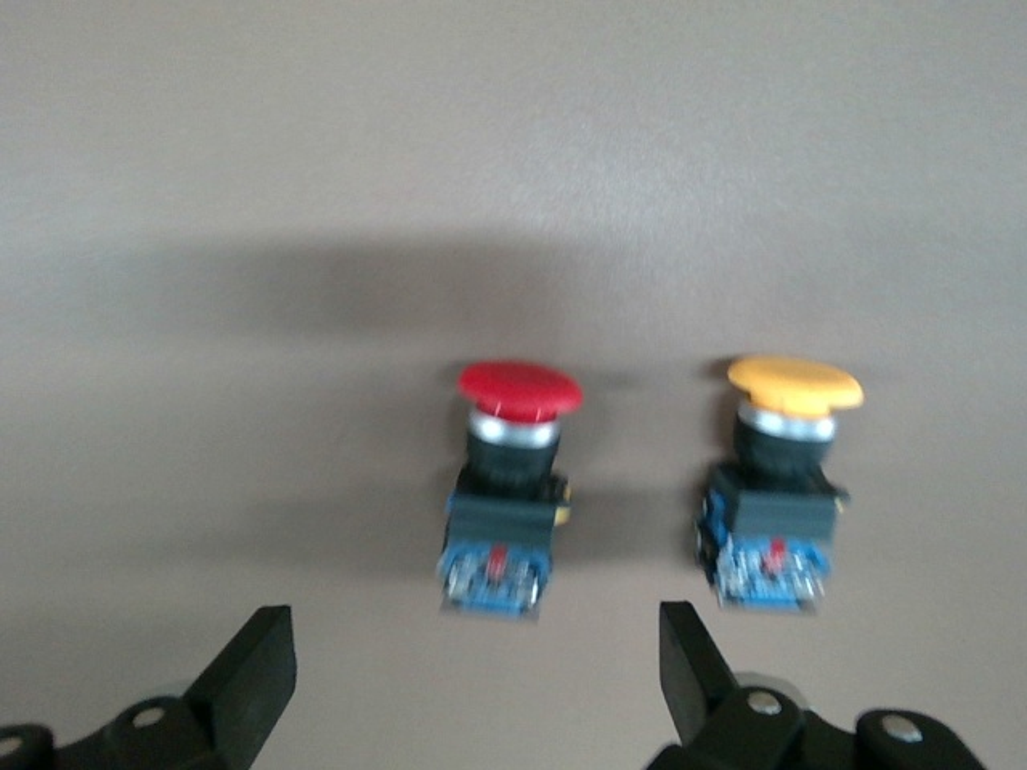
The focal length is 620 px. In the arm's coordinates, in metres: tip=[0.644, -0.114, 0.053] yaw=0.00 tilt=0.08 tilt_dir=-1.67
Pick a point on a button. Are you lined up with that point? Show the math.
Button: pixel (514, 482)
Spot straight below the gripper: (482, 555)
Error right in the picture ≈ 0.010 m
Error up in the picture ≈ 0.024 m
Picture right, in the arm's axes = (cos(yaw), sin(yaw)) = (cos(0.00), sin(0.00)) = (1.000, 0.000)
Picture up, in the arm's axes = (-sin(yaw), cos(yaw)) = (0.000, 1.000)
Move = error right × picture right + error up × picture up = 0.010 × (1.000, 0.000) + 0.024 × (0.000, 1.000) = (0.010, 0.024) m
New position = tip + move = (0.644, -0.114) + (0.010, 0.024) = (0.654, -0.090) m
Distance to move = √(0.010² + 0.024²) = 0.026 m
Lined up (within 0.02 m)? 0.026 ≥ 0.02, so no
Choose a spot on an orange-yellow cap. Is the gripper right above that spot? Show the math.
Orange-yellow cap: pixel (795, 385)
Spot straight below the gripper: (482, 555)
Error right in the picture ≈ 0.093 m
Error up in the picture ≈ 0.054 m
Picture right, in the arm's axes = (cos(yaw), sin(yaw)) = (cos(0.00), sin(0.00)) = (1.000, 0.000)
Picture up, in the arm's axes = (-sin(yaw), cos(yaw)) = (0.000, 1.000)
Move = error right × picture right + error up × picture up = 0.093 × (1.000, 0.000) + 0.054 × (0.000, 1.000) = (0.093, 0.054) m
New position = tip + move = (0.644, -0.114) + (0.093, 0.054) = (0.737, -0.060) m
Distance to move = √(0.093² + 0.054²) = 0.108 m
Lined up (within 0.02 m)? 0.108 ≥ 0.02, so no
